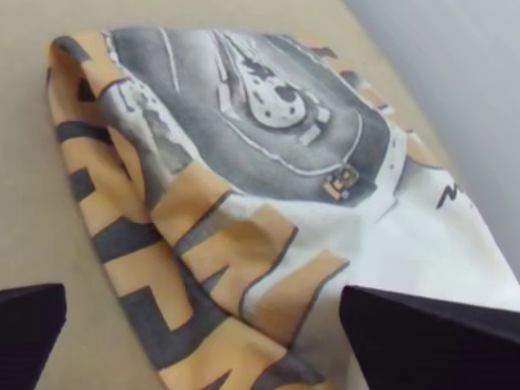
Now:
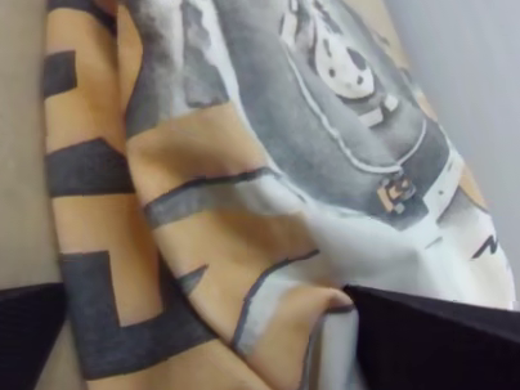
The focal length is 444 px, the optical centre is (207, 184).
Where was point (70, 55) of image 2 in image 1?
[84, 170]
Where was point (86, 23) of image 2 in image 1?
[90, 145]
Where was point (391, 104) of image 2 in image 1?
[324, 118]
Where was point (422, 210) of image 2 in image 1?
[370, 188]
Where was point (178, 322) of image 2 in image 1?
[204, 312]
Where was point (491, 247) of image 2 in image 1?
[450, 195]
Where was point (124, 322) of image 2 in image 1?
[170, 326]
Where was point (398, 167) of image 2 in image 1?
[340, 164]
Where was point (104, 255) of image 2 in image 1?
[146, 288]
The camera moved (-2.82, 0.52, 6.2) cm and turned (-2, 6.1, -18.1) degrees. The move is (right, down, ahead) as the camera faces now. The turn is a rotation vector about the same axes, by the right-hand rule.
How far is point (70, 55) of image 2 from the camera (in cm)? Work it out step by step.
In image 1: (84, 170)
Lens distortion: too large to triangulate
Depth by eye ~ 12.2 cm
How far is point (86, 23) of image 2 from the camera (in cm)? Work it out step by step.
In image 1: (90, 145)
Lens distortion: too large to triangulate
Depth by eye ~ 12.4 cm
